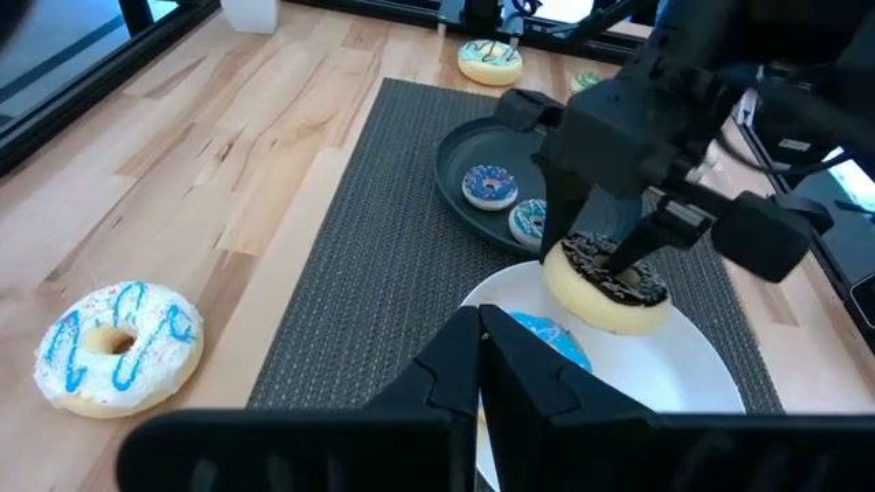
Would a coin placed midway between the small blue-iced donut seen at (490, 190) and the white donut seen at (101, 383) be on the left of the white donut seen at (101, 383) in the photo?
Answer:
no
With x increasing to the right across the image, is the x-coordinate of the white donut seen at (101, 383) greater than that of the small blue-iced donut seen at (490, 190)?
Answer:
no
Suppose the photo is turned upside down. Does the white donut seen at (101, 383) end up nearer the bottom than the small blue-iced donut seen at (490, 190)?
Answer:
no
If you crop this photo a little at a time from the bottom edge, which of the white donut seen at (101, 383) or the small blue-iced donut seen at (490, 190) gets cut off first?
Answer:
the white donut
